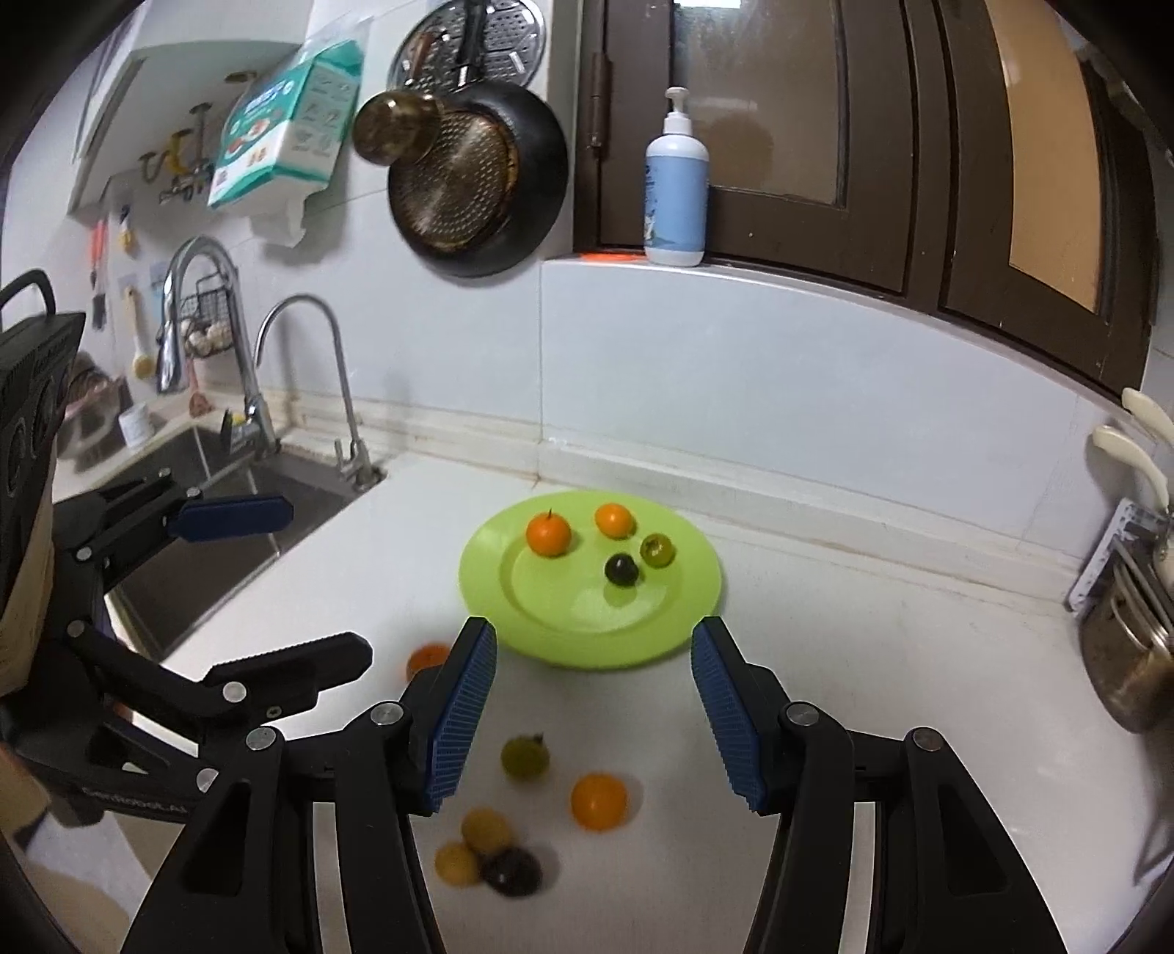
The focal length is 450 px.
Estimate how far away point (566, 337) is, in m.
0.438
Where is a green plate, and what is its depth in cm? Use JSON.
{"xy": [556, 610], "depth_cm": 34.6}
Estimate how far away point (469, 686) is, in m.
0.094
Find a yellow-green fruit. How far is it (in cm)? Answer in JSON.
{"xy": [523, 756], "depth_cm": 22.4}
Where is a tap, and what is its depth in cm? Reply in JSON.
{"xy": [356, 468], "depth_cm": 50.4}
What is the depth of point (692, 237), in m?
0.357
